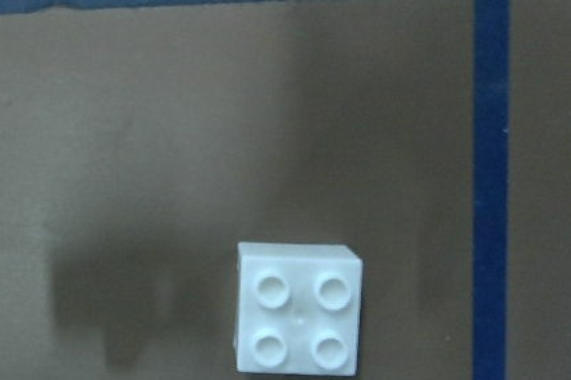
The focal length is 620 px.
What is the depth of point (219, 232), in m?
0.184
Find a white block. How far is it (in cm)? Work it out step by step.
Location: (298, 296)
Edges: (296, 372), (300, 245)
Apparent span = sqrt((300 - 296)^2 + (372 - 245)^2) = 127 px
True span ≈ 3.5 cm
Depth = focal length * true span / apparent span = 620 * 3.5 / 127 = 17.1 cm
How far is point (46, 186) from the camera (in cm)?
18.2
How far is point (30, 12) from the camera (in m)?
0.175
